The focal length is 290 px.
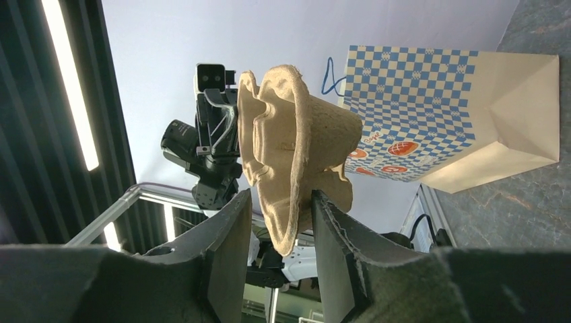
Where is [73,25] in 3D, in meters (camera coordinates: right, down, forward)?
(-1.366, -0.893, 1.873)

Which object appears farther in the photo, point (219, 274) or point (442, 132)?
point (442, 132)

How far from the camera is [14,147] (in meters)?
1.645

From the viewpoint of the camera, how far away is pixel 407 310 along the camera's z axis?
41 millimetres

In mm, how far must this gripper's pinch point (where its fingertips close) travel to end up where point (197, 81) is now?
343

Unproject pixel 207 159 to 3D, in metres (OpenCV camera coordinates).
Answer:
(-0.122, -0.005, 0.463)

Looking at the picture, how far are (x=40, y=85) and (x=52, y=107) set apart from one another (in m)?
0.142

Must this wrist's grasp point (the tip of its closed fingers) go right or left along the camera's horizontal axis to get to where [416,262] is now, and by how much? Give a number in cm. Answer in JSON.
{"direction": "right", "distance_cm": 1.9}

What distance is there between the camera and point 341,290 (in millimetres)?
69

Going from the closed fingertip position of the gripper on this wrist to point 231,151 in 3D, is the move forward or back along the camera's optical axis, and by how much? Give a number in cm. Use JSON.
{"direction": "forward", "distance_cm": 23.3}

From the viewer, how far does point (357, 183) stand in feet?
2.833

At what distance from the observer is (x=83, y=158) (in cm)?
208.0

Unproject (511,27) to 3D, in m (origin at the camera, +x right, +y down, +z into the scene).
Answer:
(0.409, -0.242, 0.519)

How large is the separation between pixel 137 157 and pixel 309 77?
63.9 centimetres

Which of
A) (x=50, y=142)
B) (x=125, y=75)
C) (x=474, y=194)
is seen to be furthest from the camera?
(x=50, y=142)

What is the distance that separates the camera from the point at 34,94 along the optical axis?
1696 mm

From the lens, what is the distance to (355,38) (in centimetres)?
67.3

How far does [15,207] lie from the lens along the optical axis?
1704 millimetres

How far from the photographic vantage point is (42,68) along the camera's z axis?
171.7 centimetres

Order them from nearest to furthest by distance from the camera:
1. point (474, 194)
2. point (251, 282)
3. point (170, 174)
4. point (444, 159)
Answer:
point (444, 159), point (474, 194), point (251, 282), point (170, 174)

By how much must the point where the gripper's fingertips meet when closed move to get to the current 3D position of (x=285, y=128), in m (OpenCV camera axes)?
(0.003, -0.035, 0.006)

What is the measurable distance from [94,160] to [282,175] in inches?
96.27

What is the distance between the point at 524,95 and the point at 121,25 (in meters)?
0.896

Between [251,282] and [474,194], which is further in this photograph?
[251,282]

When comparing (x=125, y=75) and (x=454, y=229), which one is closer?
(x=454, y=229)

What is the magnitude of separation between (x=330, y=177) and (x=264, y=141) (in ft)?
0.131

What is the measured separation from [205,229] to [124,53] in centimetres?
89.5
